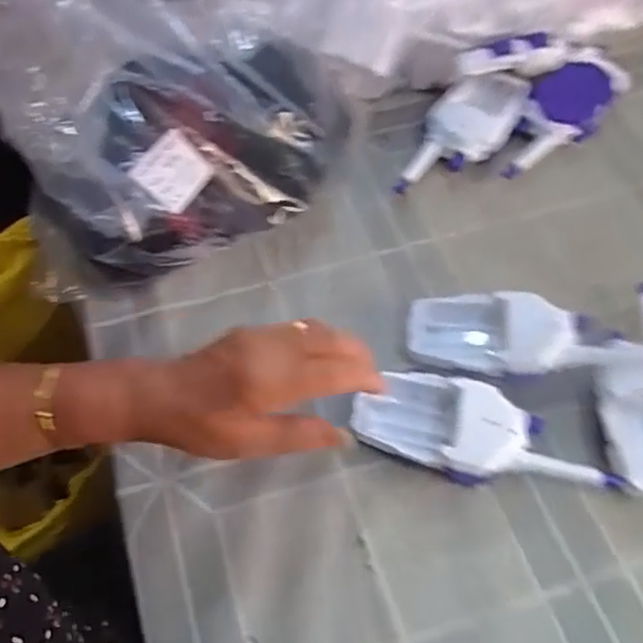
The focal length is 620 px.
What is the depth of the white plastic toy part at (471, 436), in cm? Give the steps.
Opposite edges: (384, 381), (625, 482)
Actual size: about 17.8 cm
Apparent size = sqrt((625 - 384)^2 + (482 - 381)^2) = 261 px
Distance from the camera = focal length * actual size / apparent size = 620 * 17.8 / 261 = 42.3 cm
